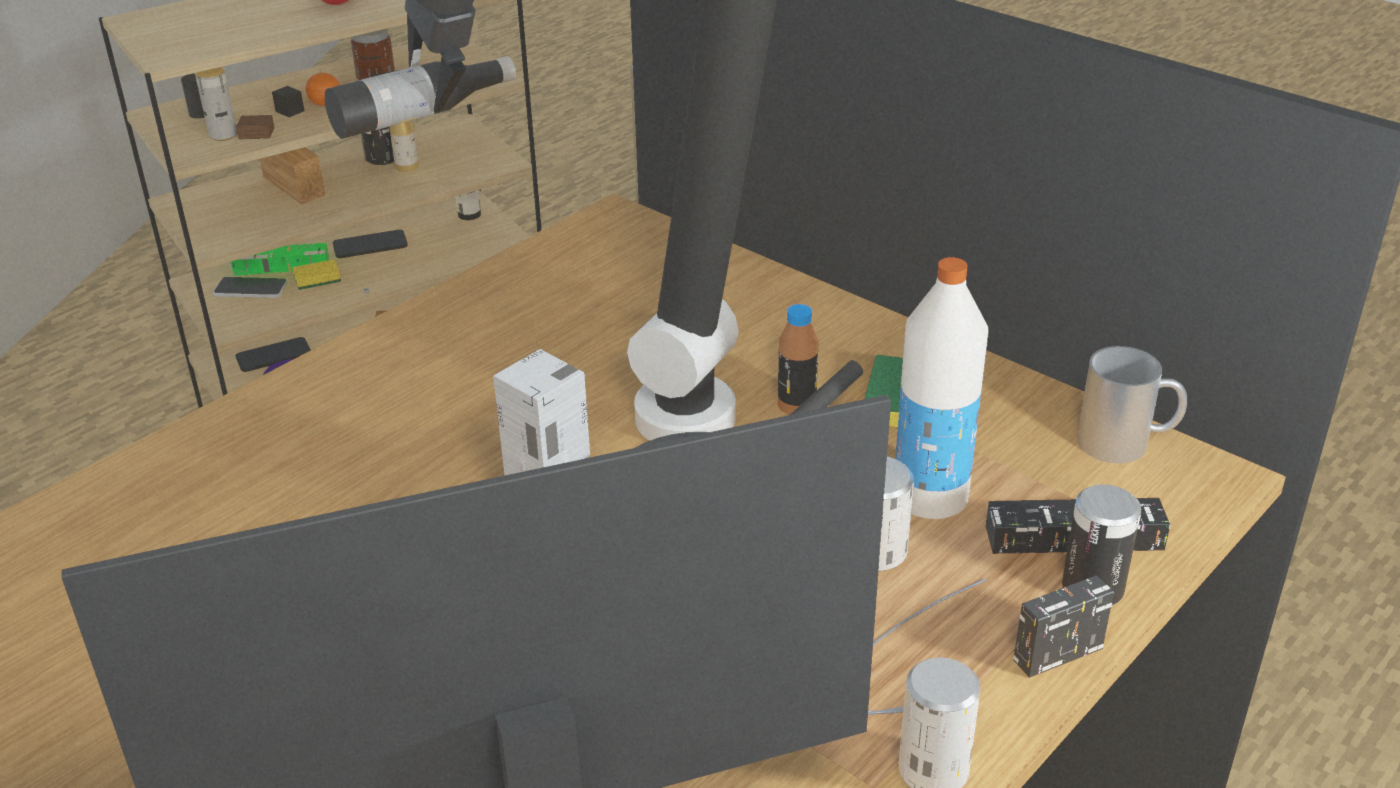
Q1. Estimate the camera's range to the can at (938, 724). Answer in meters.
A1. From where the picture was taken, the can at (938, 724) is about 1.33 m away.

Q2. How far back from the lens is the bottle at (941, 393)? Answer in meters.
A2. The bottle at (941, 393) appears at a camera distance of 1.62 m.

Q3. How far into the scene is the surface at (1004, 523), counting from the camera? Answer in meters.
A3. From the lens, the surface at (1004, 523) is about 1.65 m away.

Q4. Give me the depth of the surface at (3, 193). Answer in meters.
A4. Relative to the camera, the surface at (3, 193) sits at a depth of 3.59 m.

Q5. Need depth of the box at (1062, 626) from the camera. Answer in meters.
A5. The range from the camera to the box at (1062, 626) is 1.49 m.

Q6. Need to know if the surface at (1137, 375) is further from the camera than the surface at (609, 174).
A6. no

Q7. Given the surface at (937, 336) and the surface at (321, 758), return the one closer to the camera.
A7. Between the surface at (321, 758) and the surface at (937, 336), the nearer to the camera turns out to be the surface at (321, 758).

